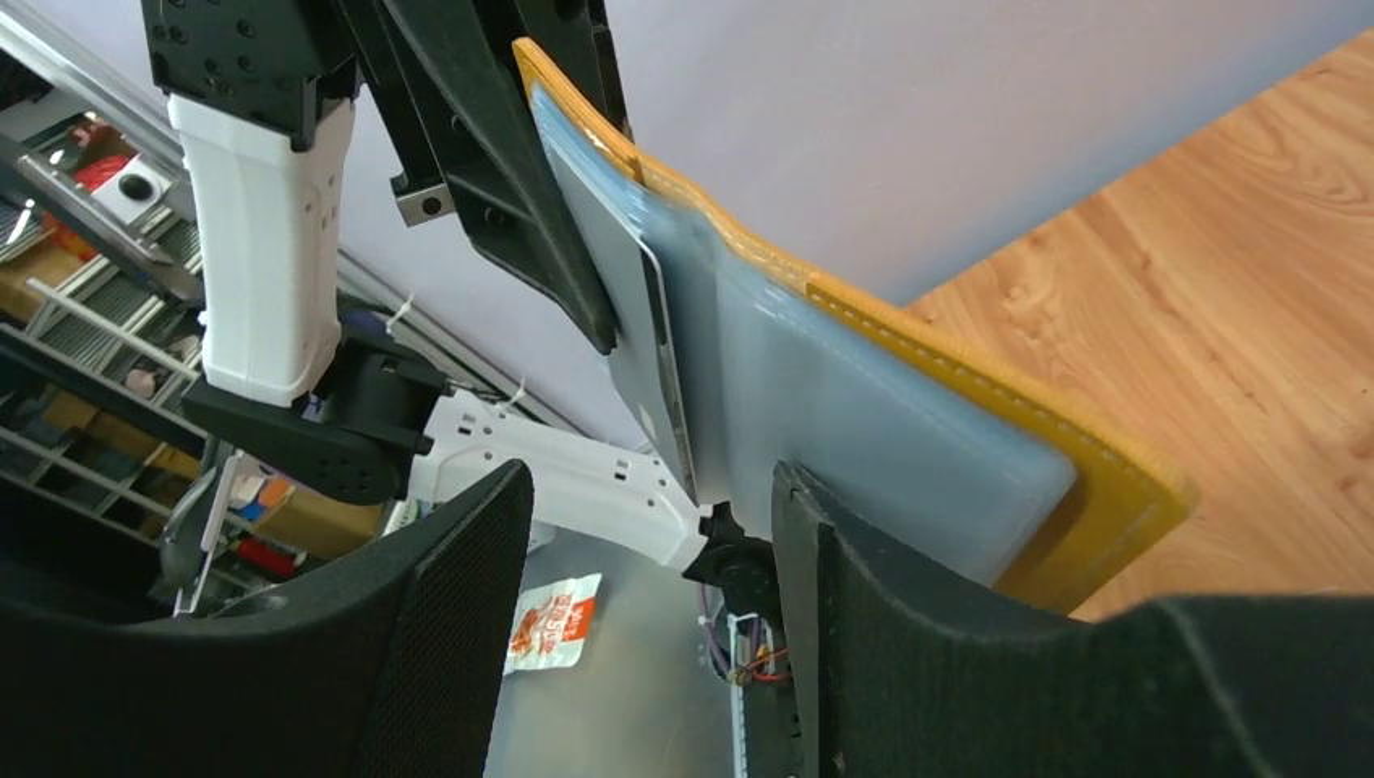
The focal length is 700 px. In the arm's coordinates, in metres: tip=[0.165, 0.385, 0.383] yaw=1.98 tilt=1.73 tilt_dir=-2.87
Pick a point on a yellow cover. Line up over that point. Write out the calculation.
Yellow cover: at (1133, 495)
Where the gripper would land: below the image
Offset right in the image ≈ 0.075 m
Offset up in the image ≈ -0.045 m (as if seen from straight overhead; perspective puts the point's pixel above the landing spot)
Image right, in the arm's axes = (cos(yaw), sin(yaw)) = (cos(1.98), sin(1.98)) = (-0.398, 0.917)
Image up, in the arm's axes = (-sin(yaw), cos(yaw)) = (-0.917, -0.398)
Move = offset right * image right + offset up * image up = 0.075 * (-0.398, 0.917) + (-0.045) * (-0.917, -0.398) = (0.011, 0.087) m
Target = tip + move = (0.165, 0.385) + (0.011, 0.087) = (0.176, 0.472) m
Length of the move = sqrt(0.011^2 + 0.087^2) = 0.088 m
Lined up already (within 0.02 m)? 0.088 >= 0.02, so no
